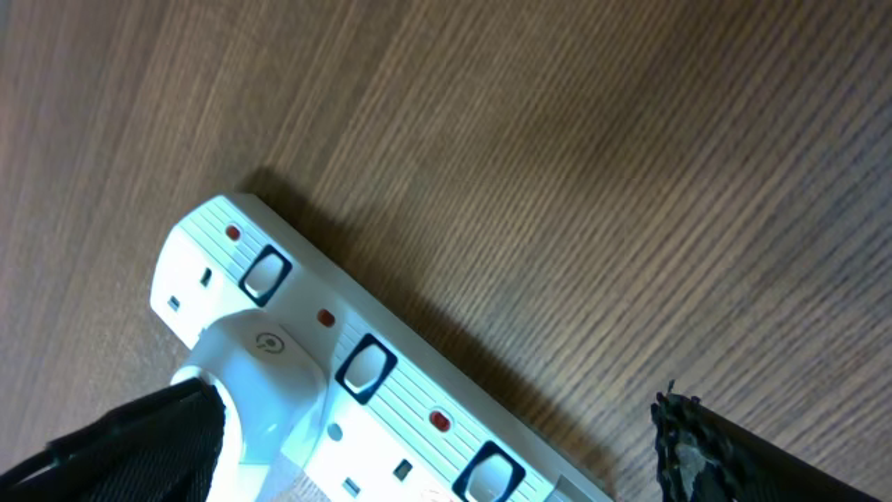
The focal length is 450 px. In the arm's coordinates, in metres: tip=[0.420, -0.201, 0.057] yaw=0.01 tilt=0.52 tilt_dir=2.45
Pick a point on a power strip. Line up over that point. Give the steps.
Power strip: pixel (423, 441)
Where the gripper would land: (520, 333)
Error right in the picture ≈ -0.026 m
Error up in the picture ≈ -0.034 m
Picture right, in the arm's axes = (cos(yaw), sin(yaw)) = (cos(0.01), sin(0.01)) = (1.000, 0.010)
Picture up, in the arm's axes = (-sin(yaw), cos(yaw)) = (-0.010, 1.000)
Move = error right × picture right + error up × picture up = -0.026 × (1.000, 0.010) + (-0.034) × (-0.010, 1.000) = (-0.026, -0.034) m
Goal = tip + move = (0.420, -0.201) + (-0.026, -0.034) = (0.394, -0.235) m
Distance to move = √((-0.026)² + (-0.034)²) = 0.043 m
Lined up before moving (within 0.02 m)? 0.043 ≥ 0.02, so no
